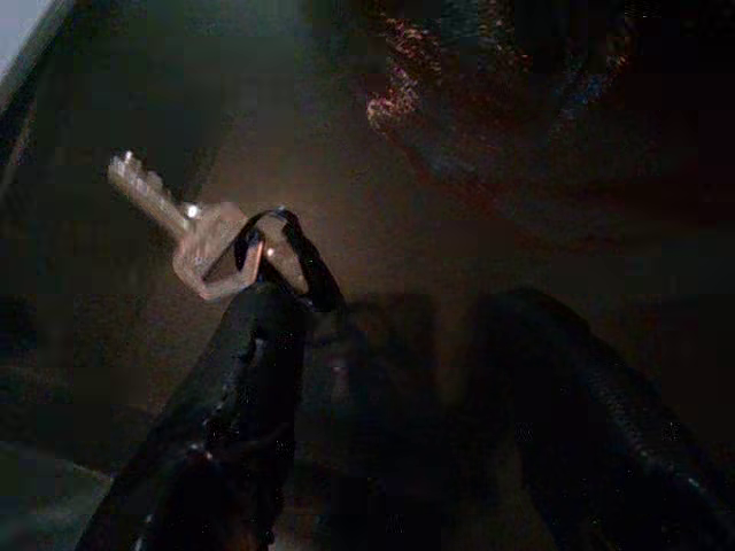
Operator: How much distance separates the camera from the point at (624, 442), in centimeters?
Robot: That's 6.1 centimeters.
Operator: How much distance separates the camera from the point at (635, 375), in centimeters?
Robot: That's 6.9 centimeters.
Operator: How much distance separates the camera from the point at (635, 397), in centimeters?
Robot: That's 6.5 centimeters.
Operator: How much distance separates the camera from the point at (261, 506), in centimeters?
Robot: That's 6.8 centimeters.
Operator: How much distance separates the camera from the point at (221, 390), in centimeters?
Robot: That's 6.4 centimeters.
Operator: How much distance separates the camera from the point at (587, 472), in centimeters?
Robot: That's 6.6 centimeters.
